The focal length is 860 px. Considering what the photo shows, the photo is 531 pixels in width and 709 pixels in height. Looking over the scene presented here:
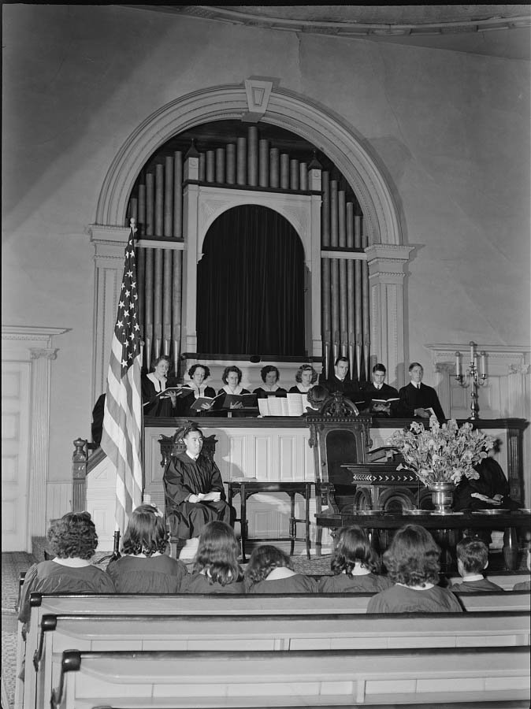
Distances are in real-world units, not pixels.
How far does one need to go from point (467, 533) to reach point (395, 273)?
587 cm

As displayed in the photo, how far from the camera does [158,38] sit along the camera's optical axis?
1146cm

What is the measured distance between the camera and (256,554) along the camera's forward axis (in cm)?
381

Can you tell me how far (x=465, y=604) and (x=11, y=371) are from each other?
26.7 feet

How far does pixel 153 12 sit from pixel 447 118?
4.44 metres

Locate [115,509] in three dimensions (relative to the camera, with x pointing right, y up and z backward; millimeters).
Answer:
(-1394, -1438, -7953)

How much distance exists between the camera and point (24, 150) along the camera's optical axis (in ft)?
35.3

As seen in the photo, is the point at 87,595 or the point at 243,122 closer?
the point at 87,595

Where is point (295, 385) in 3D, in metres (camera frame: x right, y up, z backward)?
(0.42, -0.43, -11.73)

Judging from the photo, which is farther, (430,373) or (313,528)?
(430,373)

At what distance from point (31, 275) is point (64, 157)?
1.59m

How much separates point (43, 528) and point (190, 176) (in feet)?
17.2

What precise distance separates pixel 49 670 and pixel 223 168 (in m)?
10.4

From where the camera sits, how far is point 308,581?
391cm

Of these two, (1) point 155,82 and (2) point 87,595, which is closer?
(2) point 87,595

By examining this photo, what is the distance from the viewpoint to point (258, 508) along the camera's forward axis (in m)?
8.53

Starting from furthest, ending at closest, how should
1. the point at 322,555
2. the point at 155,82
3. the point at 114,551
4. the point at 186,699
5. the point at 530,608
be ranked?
the point at 155,82
the point at 322,555
the point at 114,551
the point at 530,608
the point at 186,699

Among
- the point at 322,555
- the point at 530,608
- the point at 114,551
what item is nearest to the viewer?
the point at 530,608

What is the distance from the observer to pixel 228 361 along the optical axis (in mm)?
11961

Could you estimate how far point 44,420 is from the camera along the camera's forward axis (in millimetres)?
10578

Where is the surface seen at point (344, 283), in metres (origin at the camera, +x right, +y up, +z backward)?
(1.17, 1.04, -12.60)

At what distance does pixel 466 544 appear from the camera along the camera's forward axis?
13.7 feet

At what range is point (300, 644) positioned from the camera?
9.56ft
